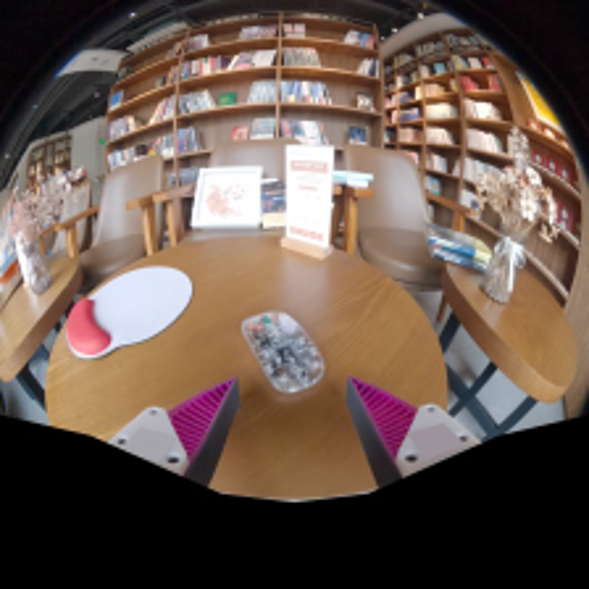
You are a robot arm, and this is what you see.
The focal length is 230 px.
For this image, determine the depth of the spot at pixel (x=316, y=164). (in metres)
The spot at pixel (x=316, y=164) appears at a camera distance of 0.374 m.
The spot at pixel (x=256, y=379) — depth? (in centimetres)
The range from the camera to the spot at pixel (x=256, y=379) is 22.1 cm.
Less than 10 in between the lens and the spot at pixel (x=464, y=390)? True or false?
False.
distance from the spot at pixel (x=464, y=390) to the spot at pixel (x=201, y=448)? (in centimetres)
A string stretched from the spot at pixel (x=464, y=390) to the spot at pixel (x=201, y=448) would measure 91.5 cm.
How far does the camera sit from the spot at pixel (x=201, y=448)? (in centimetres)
In camera coordinates, the spot at pixel (x=201, y=448) has a depth of 7.5 cm.
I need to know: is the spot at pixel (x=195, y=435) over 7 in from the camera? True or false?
False.
